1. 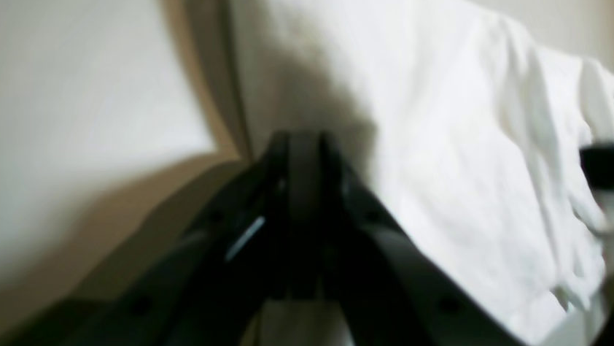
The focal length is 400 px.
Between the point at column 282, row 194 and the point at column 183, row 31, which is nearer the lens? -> The point at column 282, row 194
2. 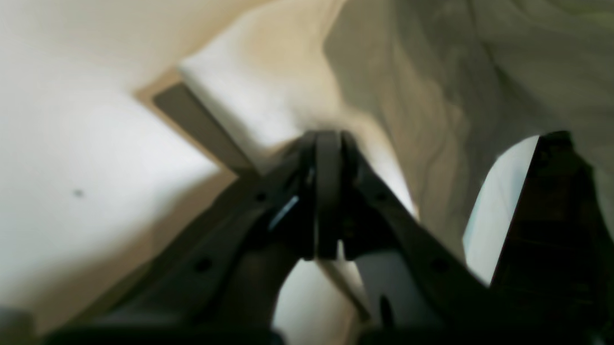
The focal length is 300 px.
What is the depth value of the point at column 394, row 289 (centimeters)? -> About 7.0 cm
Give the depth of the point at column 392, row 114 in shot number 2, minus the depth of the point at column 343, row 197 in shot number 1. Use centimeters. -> 6.4 cm
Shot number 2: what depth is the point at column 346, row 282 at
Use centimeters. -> About 14.3 cm
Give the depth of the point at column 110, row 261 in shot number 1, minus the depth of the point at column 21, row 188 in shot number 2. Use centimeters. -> 2.0 cm
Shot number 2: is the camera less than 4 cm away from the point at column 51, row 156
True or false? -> False
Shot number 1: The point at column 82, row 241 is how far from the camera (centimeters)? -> About 9.7 cm
